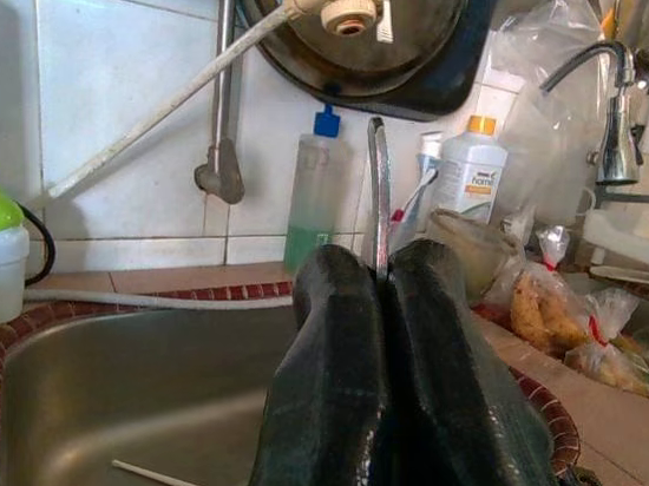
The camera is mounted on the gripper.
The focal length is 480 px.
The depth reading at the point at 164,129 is 51.4 cm.
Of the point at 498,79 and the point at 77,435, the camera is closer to the point at 77,435.
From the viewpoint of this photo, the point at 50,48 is 44.4 cm away.
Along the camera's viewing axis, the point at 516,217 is 73.7 cm out.
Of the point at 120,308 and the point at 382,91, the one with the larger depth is the point at 382,91.
